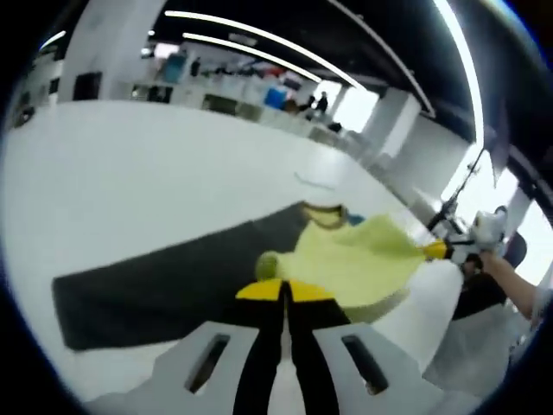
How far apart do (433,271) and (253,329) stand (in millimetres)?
657

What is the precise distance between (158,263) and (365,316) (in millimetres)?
297

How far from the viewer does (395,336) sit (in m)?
0.200

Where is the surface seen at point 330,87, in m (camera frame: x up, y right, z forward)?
(3.703, 1.534, 4.998)

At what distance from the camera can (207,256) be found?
0.219 metres

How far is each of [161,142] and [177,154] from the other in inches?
3.40

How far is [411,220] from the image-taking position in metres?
0.750

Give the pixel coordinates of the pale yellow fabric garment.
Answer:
[359, 264]

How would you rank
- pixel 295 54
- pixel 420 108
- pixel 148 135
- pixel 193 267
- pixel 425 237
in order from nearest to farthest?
pixel 193 267
pixel 148 135
pixel 425 237
pixel 420 108
pixel 295 54

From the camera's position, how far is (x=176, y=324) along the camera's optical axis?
13.2 cm

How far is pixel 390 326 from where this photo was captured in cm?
21.7

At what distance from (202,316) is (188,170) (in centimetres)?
29.9

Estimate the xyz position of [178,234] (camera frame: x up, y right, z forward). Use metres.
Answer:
(-0.045, -0.145, 0.224)

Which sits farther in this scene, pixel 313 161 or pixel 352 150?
pixel 352 150

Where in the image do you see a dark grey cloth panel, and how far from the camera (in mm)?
(164,272), 171 mm

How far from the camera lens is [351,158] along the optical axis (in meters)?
1.279

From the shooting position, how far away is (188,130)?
1.738 feet

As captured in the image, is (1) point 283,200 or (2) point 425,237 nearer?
(1) point 283,200

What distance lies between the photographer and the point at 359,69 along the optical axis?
12.170ft
